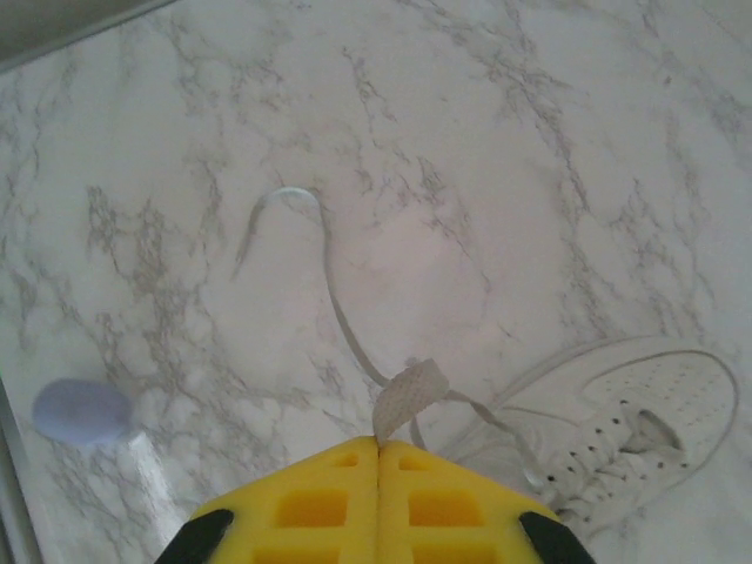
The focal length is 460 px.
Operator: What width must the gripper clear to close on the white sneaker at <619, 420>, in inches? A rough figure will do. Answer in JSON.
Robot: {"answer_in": 4}
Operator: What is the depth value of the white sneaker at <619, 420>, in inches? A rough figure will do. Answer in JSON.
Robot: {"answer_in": 10}
